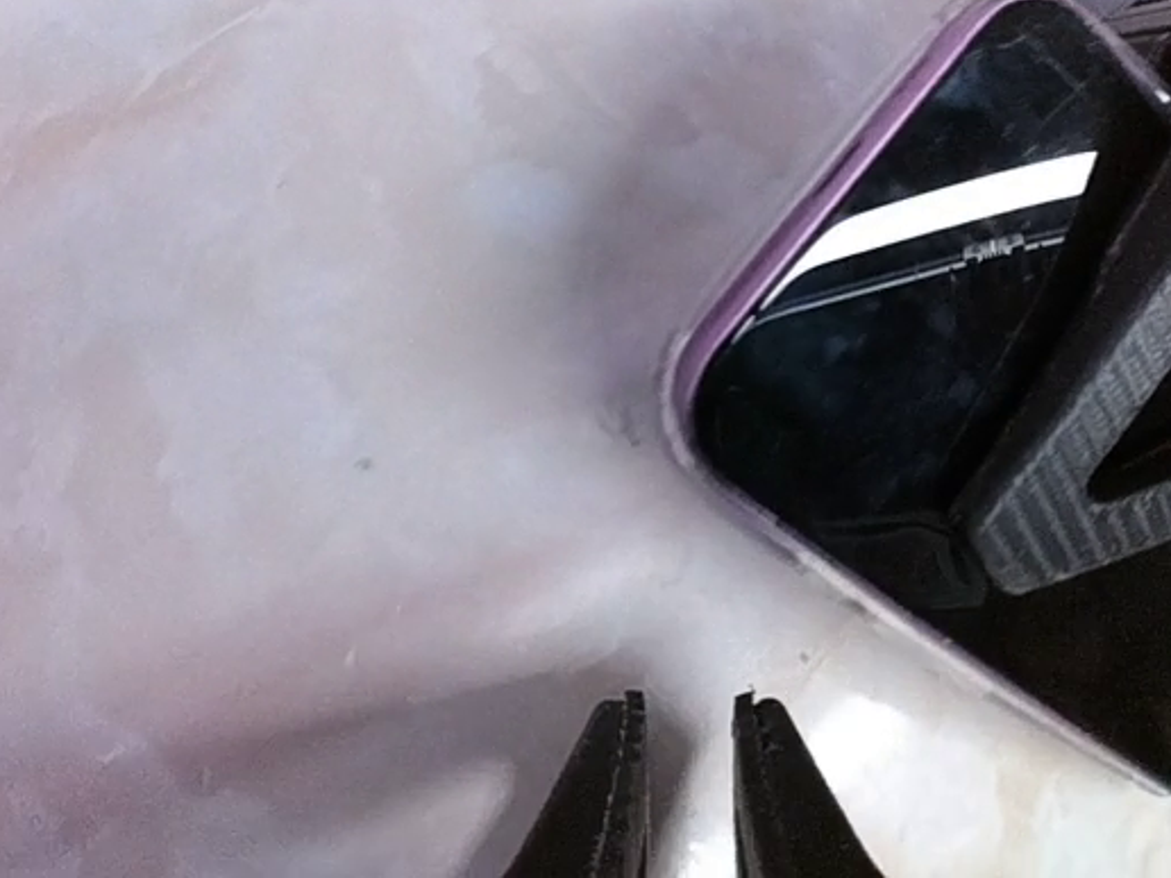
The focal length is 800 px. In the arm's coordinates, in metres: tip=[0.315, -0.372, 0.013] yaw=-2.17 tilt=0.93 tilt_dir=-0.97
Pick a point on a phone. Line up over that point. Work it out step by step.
Phone: at (849, 377)
Spot straight below the gripper: (667, 726)
Offset right in the image ≈ 0.006 m
Offset up in the image ≈ 0.039 m
Image right, in the arm's axes = (cos(yaw), sin(yaw)) = (cos(-2.17), sin(-2.17)) = (-0.564, -0.826)
Image up, in the arm's axes = (-sin(yaw), cos(yaw)) = (0.826, -0.564)
Move = offset right × image right + offset up × image up = 0.006 × (-0.564, -0.826) + 0.039 × (0.826, -0.564) = (0.029, -0.027) m
New position = tip + move = (0.315, -0.372) + (0.029, -0.027) = (0.344, -0.399) m
Distance to move = √(0.029² + (-0.027)²) = 0.040 m
Lined up already (within 0.02 m)? 0.040 ≥ 0.02, so no
